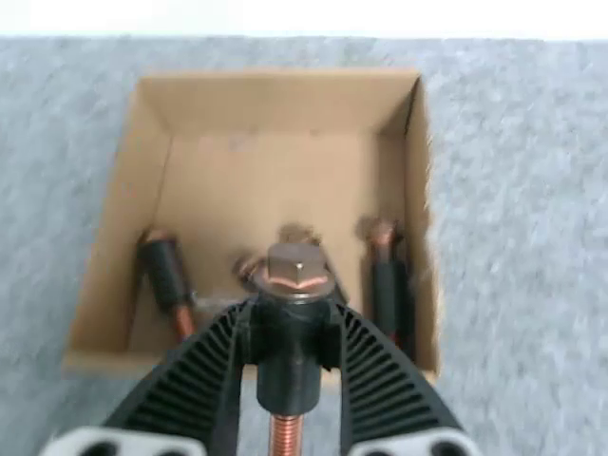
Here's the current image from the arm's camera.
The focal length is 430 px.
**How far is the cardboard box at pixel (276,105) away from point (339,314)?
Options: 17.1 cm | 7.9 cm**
17.1 cm

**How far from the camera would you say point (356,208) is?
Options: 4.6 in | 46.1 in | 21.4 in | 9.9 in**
9.9 in

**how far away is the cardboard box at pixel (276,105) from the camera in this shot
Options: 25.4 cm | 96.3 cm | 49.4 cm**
25.4 cm

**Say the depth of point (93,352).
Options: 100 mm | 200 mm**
200 mm

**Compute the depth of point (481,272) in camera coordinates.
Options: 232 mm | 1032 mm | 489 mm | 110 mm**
232 mm

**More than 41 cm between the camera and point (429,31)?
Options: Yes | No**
No

